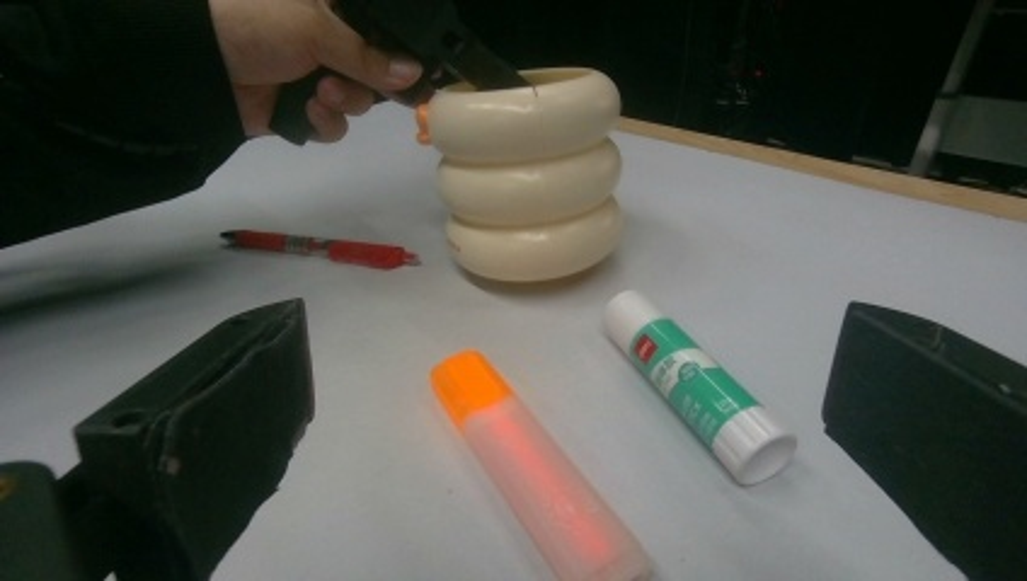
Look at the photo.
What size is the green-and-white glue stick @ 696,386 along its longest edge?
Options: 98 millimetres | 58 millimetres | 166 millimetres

98 millimetres

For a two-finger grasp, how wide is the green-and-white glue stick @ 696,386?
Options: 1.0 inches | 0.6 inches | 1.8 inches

1.0 inches

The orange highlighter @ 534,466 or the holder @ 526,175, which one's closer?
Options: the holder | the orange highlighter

the orange highlighter

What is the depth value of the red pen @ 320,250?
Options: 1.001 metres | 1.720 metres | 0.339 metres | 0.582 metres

0.339 metres

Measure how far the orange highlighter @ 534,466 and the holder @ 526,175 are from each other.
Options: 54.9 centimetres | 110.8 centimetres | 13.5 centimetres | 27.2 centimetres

13.5 centimetres

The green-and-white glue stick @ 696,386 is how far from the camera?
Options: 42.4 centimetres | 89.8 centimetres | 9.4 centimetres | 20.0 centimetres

20.0 centimetres

